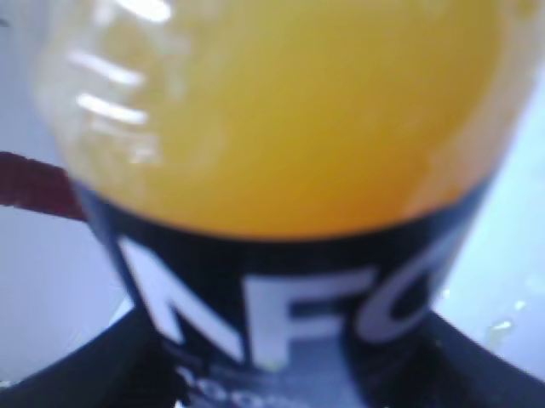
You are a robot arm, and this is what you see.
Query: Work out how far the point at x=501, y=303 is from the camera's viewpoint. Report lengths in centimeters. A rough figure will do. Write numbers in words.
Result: Twenty-five centimetres
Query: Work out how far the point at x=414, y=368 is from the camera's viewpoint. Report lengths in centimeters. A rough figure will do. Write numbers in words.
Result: Nine centimetres
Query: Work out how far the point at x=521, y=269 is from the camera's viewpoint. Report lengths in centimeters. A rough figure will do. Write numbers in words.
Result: Twenty-five centimetres
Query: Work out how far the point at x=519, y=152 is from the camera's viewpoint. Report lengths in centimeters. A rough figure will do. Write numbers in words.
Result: Twenty-seven centimetres
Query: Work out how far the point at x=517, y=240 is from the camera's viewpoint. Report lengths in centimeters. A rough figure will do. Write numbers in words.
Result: Twenty-six centimetres
